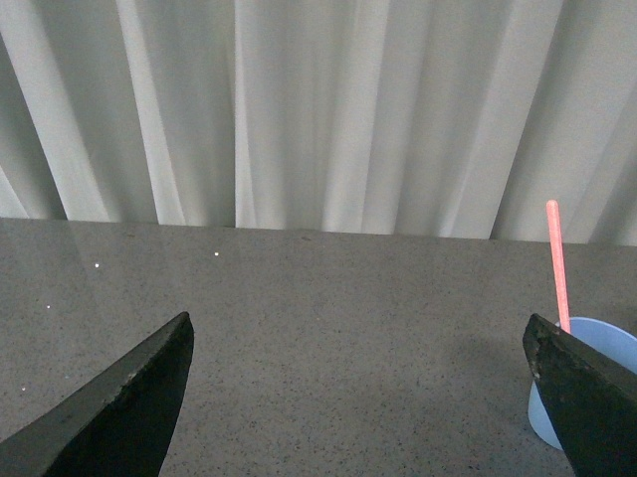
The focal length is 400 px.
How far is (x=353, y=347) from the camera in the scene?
0.454m

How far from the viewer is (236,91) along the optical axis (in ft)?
1.762

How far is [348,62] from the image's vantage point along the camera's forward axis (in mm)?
532

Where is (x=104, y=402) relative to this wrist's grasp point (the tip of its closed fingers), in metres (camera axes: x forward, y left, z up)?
(-0.035, 0.045, -0.006)

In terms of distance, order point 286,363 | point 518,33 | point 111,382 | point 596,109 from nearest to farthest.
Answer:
point 111,382 < point 286,363 < point 518,33 < point 596,109

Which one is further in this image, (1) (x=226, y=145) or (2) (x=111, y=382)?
(1) (x=226, y=145)

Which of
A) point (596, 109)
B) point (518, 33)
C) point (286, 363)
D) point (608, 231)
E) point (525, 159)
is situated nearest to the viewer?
point (286, 363)

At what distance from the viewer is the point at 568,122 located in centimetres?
55.7

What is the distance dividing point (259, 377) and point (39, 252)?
1.402 ft

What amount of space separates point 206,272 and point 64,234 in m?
0.275

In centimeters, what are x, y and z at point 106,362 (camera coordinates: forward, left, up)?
(42.3, 22.8, -12.7)

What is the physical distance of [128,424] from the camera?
0.071 m

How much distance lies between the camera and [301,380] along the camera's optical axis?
412 mm

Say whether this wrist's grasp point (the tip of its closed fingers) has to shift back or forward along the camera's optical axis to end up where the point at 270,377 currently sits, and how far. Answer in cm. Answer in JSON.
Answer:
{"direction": "forward", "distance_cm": 31.2}

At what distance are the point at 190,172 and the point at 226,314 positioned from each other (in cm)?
26.1

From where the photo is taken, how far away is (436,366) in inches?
17.02

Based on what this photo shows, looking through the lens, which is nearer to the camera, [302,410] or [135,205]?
[302,410]

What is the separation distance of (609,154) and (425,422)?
494mm

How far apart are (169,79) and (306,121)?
20.1 centimetres

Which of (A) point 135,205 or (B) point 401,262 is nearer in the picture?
(B) point 401,262

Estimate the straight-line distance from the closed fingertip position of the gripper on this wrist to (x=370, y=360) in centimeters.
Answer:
35.5

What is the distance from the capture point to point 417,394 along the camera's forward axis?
399mm

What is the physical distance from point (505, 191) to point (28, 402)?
69.1cm

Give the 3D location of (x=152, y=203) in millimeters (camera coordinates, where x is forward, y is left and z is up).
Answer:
(689, 288, 71)

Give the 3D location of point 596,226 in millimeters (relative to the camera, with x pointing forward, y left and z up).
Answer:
(671, -476, 31)

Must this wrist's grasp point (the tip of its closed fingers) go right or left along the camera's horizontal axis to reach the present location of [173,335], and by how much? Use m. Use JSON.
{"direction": "left", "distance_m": 0.041}

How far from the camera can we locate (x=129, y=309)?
49.6 cm
